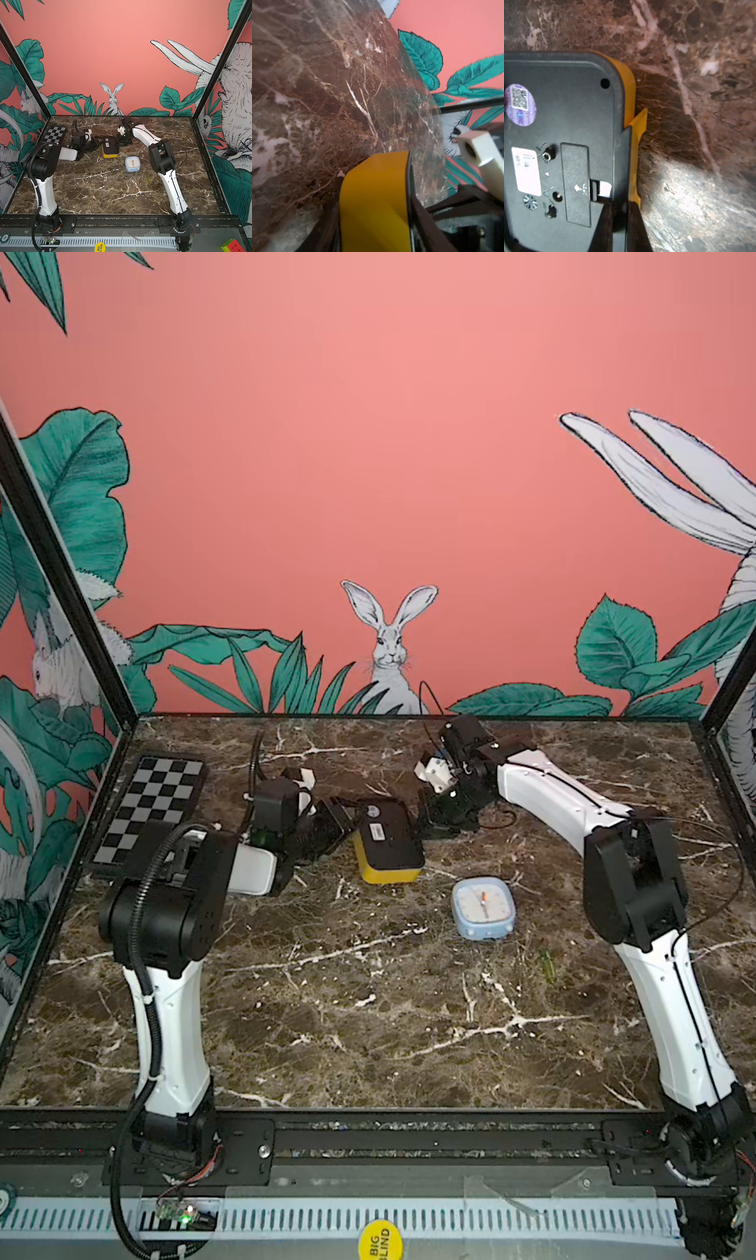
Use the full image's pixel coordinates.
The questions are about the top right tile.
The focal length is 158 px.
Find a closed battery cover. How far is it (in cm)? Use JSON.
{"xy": [576, 184], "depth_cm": 10.1}
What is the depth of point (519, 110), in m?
0.099
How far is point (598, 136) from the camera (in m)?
0.090
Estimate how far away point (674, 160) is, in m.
0.109
